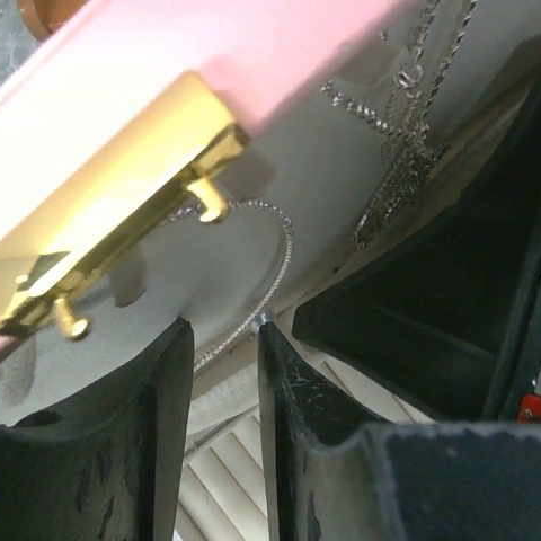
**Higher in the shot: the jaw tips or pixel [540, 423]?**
The jaw tips

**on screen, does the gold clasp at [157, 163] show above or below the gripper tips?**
Above

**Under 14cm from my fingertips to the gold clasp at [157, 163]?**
Yes

